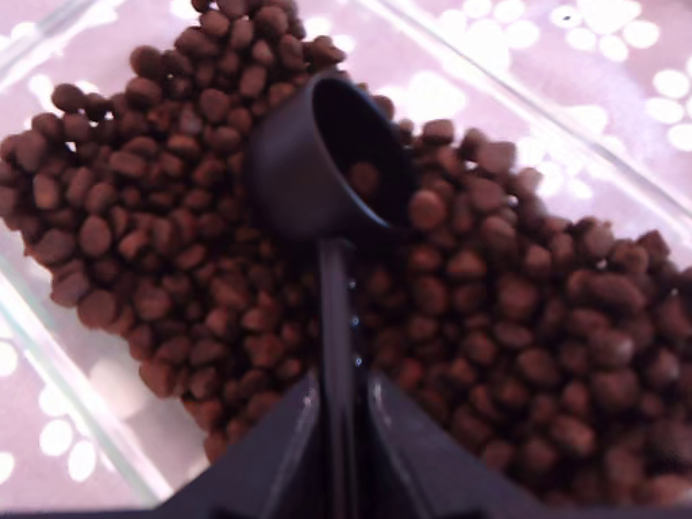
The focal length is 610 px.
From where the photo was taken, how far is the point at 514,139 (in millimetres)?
205

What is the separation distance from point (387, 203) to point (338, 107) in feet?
0.087

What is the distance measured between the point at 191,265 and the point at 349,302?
59 millimetres

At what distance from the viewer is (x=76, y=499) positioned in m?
0.172

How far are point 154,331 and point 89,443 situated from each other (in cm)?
5.0

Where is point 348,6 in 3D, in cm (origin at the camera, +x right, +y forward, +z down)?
(0.1, 22.7, -9.4)

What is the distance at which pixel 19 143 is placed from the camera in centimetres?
15.6

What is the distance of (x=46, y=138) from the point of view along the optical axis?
15.8cm

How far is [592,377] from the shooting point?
0.404 feet

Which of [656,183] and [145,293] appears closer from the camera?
[145,293]

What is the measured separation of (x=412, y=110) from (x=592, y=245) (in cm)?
9.8

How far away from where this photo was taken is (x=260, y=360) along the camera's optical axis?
0.492 ft

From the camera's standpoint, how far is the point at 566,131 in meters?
0.204

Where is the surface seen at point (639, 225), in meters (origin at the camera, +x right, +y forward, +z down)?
(0.090, 0.192, -0.011)

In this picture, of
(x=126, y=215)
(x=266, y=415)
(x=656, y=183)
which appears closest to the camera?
(x=266, y=415)

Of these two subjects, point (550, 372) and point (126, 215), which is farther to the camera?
point (126, 215)

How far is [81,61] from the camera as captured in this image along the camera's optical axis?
22.5 centimetres

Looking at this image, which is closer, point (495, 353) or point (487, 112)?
point (495, 353)

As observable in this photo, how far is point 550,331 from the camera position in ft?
0.426

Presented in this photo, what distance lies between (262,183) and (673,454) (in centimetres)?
9.9

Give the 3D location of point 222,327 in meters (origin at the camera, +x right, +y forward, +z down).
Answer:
(-0.031, 0.153, 0.017)

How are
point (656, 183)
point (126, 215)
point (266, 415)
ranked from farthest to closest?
point (656, 183)
point (126, 215)
point (266, 415)

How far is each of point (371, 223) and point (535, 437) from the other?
0.180 ft
